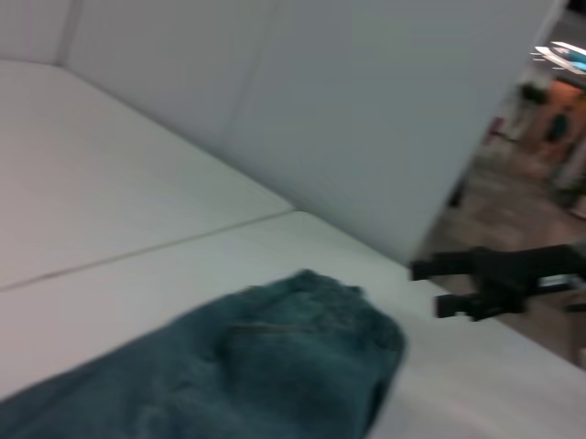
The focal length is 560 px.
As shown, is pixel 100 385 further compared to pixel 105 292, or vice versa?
pixel 105 292

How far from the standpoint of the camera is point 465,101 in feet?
2.543

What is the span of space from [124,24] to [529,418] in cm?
88.6

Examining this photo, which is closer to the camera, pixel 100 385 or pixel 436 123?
pixel 100 385

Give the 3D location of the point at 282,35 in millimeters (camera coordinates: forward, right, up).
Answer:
(877, -7, 294)

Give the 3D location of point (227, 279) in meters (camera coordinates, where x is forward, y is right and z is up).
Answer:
(0.589, -0.063, -0.060)

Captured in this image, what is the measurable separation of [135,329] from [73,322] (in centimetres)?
4.7

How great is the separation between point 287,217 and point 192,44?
0.356 meters

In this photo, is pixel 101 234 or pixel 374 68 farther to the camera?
pixel 374 68

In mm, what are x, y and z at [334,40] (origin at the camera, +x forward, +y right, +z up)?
(841, 72, 274)

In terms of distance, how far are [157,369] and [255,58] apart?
0.626 metres

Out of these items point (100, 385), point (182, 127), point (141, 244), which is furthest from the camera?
point (182, 127)

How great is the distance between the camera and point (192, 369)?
1.383ft

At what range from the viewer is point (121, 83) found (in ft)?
3.410

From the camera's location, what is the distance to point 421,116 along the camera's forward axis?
0.803 meters

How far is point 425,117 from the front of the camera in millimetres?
802

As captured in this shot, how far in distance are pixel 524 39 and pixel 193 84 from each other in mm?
526

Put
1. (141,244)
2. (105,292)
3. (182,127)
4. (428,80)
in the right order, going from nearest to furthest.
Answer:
1. (105,292)
2. (141,244)
3. (428,80)
4. (182,127)

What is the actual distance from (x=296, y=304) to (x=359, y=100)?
0.427 meters

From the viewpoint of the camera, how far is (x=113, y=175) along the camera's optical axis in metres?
0.726

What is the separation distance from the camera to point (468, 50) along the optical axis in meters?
0.761

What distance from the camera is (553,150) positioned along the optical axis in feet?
19.137

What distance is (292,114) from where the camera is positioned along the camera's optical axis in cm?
89.3
